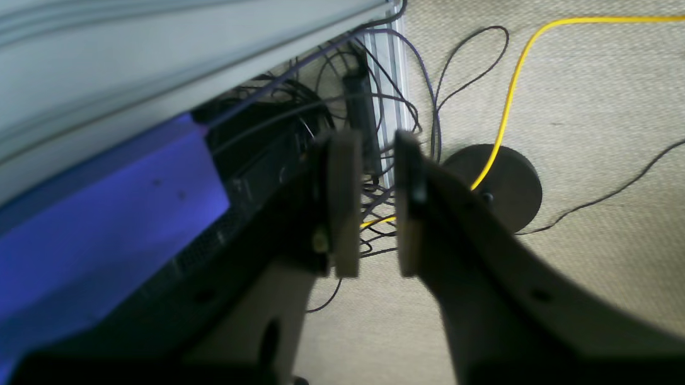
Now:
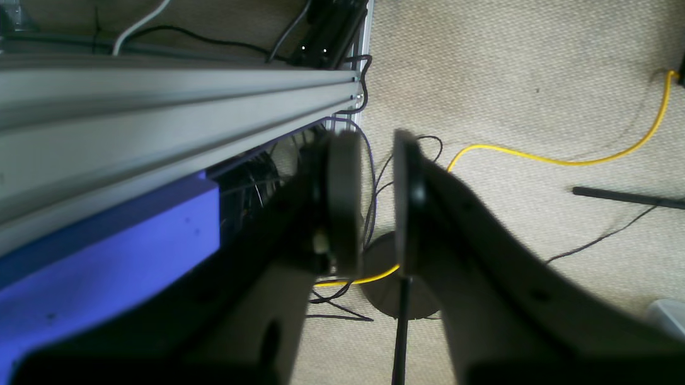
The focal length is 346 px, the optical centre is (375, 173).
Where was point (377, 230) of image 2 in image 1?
[446, 149]
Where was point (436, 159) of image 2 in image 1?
[501, 56]
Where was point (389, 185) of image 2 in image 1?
[450, 98]
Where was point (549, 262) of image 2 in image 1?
[666, 151]
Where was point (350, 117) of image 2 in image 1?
[391, 26]
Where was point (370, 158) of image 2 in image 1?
[424, 71]
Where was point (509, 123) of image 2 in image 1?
out of view
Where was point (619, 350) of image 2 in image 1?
on the gripper
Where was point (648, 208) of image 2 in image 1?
out of view
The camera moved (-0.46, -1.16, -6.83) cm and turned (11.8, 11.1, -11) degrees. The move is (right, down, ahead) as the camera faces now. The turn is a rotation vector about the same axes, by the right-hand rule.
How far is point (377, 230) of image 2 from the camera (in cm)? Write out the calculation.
Same point in image 1: (446, 149)
Lens distortion: small
Without the rotation = (446, 149) rotated by (-11.8, -11.1, 11) degrees = (375, 228)
Parallax in x = 375 - 377 = -2 px, too small to triangulate
Depth by eye ~ 74.7 cm
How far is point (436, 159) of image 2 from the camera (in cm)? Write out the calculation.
Same point in image 1: (501, 56)
Lens distortion: small
Without the rotation = (501, 56) rotated by (-11.8, -11.1, 11) degrees = (438, 152)
Parallax in y = 152 - 159 = -7 px, too small to triangulate
Depth by eye ~ 68.4 cm
